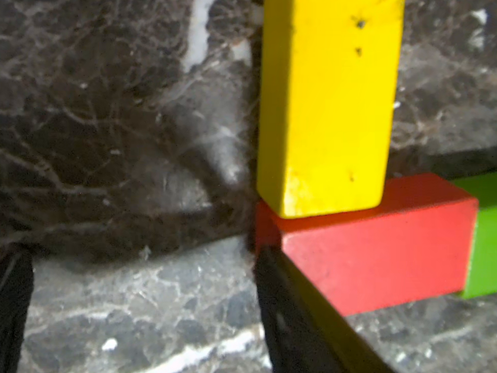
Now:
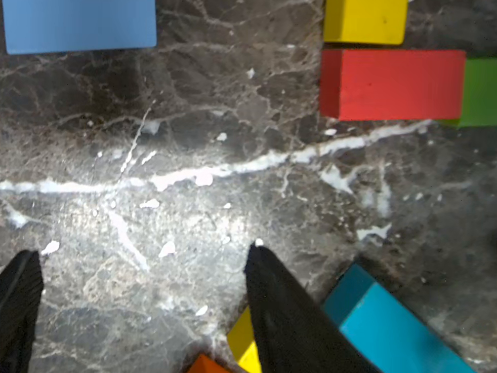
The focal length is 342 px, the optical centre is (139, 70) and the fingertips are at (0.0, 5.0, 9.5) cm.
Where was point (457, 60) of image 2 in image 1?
[464, 217]
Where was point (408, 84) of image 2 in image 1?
[388, 266]
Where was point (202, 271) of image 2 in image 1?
out of view
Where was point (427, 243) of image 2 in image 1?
out of view
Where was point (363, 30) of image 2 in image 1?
[316, 197]
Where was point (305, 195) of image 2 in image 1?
out of view
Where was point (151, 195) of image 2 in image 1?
out of view
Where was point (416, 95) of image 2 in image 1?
[401, 276]
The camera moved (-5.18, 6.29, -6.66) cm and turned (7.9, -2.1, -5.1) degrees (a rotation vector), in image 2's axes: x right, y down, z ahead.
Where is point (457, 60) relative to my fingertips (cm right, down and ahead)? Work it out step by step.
Same point in image 1: (464, 217)
Lens distortion: small
Corrected for the turn = (464, 217) rotated by (-7.9, 2.1, 5.1) degrees = (499, 317)
Disparity in y = 317 − 60 = 257 px
Pixels from centre = 317 − 70 = 247 px
Depth = (focal length × move down − pixels from centre × move ahead) / disparity = (342 × 6.29 − 247 × (-6.66)) / 257 = (2151.18 − (-1645.02)) / 257 = 3796.2 / 257 = 14.8 cm
Right of the camera = (x − centre x) × depth / focal length = (457 − 139) × 14.8 / 342 = 13.8 cm
Down from the camera = (y − centre y) × depth / focal length = (60 − 70) × 14.8 / 342 = -0.4 cm
From the fingertips = (right, down, depth) − fingertips = (13.8, -0.4, 14.8) − (0.0, 5.0, 9.5) = (13.8, -5.4, 5.3) cm
If I closed now, would that point be between the fingertips? no
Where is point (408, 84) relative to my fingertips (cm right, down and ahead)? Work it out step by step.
Same point in image 1: (388, 266)
Lens distortion: small
Corrected for the turn = (388, 266) rotated by (-7.9, 2.1, 5.1) degrees = (412, 368)
Disparity in y = 368 − 84 = 284 px
Pixels from centre = 368 − 70 = 298 px
Depth = (focal length × move down − pixels from centre × move ahead) / disparity = (342 × 6.29 − 298 × (-6.66)) / 284 = (2151.18 − (-1984.68)) / 284 = 4135.86 / 284 = 14.6 cm
Right of the camera = (x − centre x) × depth / focal length = (408 − 139) × 14.6 / 342 = 11.5 cm
Down from the camera = (y − centre y) × depth / focal length = (84 − 70) × 14.6 / 342 = 0.6 cm
From the fingertips = (right, down, depth) − fingertips = (11.5, 0.6, 14.6) − (0.0, 5.0, 9.5) = (11.5, -4.4, 5.1) cm
If I closed now, would that point be between the fingertips? no
